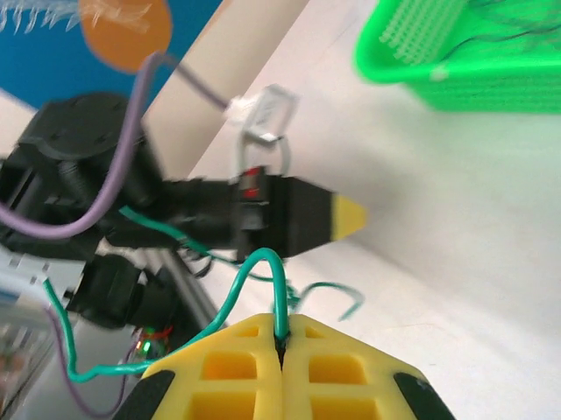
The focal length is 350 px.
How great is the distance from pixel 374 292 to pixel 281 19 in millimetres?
683

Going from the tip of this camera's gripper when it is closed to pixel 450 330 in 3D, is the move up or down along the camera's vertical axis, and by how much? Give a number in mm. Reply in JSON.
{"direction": "down", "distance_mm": 56}

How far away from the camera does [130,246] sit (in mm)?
260

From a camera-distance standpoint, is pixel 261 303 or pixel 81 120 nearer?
pixel 81 120

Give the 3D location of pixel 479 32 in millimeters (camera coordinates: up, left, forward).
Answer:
(188, -212, 361)

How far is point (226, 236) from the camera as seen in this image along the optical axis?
25.2 cm

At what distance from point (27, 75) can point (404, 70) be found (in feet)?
2.010

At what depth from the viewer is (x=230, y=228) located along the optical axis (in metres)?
0.250

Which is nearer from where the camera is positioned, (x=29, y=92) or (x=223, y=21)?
(x=29, y=92)

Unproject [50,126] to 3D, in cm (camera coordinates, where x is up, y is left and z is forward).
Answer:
(4.8, 13.1, 19.5)

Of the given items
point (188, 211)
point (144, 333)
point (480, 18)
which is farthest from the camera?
point (144, 333)

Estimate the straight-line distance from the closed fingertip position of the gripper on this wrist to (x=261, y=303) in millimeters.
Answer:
315

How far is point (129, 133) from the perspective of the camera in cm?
18.6

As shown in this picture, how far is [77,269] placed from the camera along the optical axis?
39.9cm

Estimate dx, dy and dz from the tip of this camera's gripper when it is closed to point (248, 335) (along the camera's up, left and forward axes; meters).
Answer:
(0.004, 0.008, -0.014)

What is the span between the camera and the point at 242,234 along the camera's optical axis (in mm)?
226

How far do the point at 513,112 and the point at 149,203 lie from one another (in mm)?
306

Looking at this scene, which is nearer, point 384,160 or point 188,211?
point 188,211

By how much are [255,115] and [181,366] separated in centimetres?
20.8

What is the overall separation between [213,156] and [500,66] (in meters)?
0.540

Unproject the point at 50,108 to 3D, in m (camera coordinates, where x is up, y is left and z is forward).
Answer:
(0.061, 0.136, 0.203)

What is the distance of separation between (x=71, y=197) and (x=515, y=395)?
30.9 centimetres

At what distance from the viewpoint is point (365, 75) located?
31.1 centimetres

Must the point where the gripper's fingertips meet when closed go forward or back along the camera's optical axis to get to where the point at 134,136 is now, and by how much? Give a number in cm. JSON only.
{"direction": "forward", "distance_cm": 9.5}

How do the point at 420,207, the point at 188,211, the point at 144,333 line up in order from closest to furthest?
the point at 188,211 → the point at 420,207 → the point at 144,333

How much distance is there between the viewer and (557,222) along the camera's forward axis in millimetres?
239

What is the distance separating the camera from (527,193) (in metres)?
0.261
